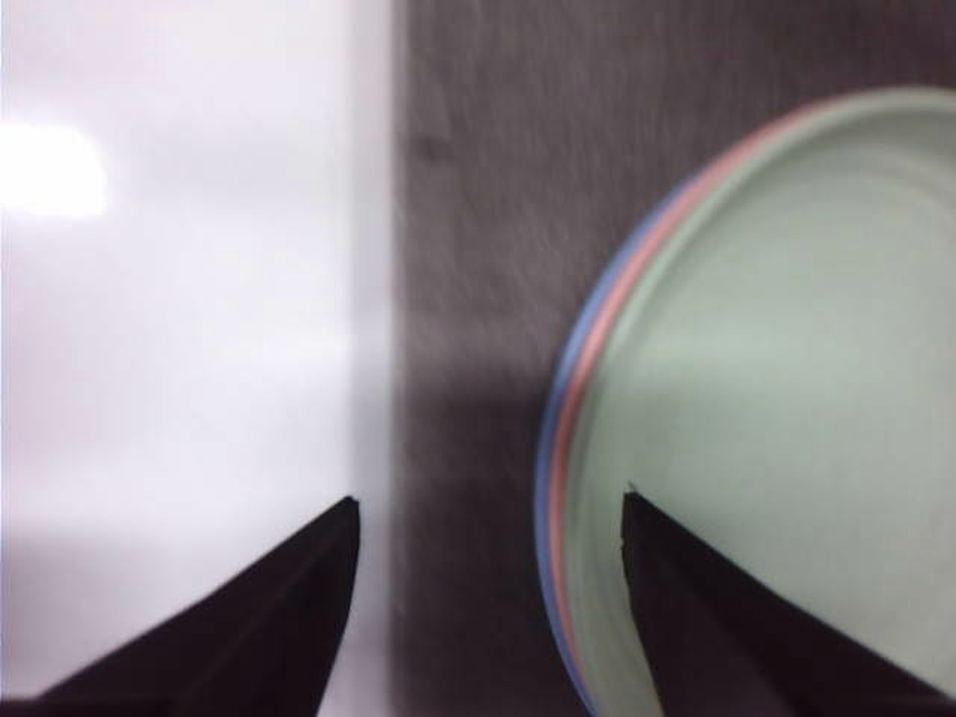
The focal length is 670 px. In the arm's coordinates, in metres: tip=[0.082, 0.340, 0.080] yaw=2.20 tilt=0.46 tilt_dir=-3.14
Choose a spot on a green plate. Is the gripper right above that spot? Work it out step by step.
Green plate: at (777, 418)
Going straight down, the gripper lands at: (427, 462)
Offset right in the picture ≈ 0.108 m
Offset up in the picture ≈ 0.012 m
Picture right, in the arm's axes = (cos(yaw), sin(yaw)) = (cos(2.20), sin(2.20)) = (-0.589, 0.808)
Picture up, in the arm's axes = (-sin(yaw), cos(yaw)) = (-0.808, -0.589)
Move = offset right × picture right + offset up × picture up = 0.108 × (-0.589, 0.808) + 0.012 × (-0.808, -0.589) = (-0.073, 0.080) m
New position = tip + move = (0.082, 0.340) + (-0.073, 0.080) = (0.009, 0.420) m
Distance to move = √((-0.073)² + 0.080²) = 0.108 m
Lined up (within 0.02 m)? 0.108 ≥ 0.02, so no
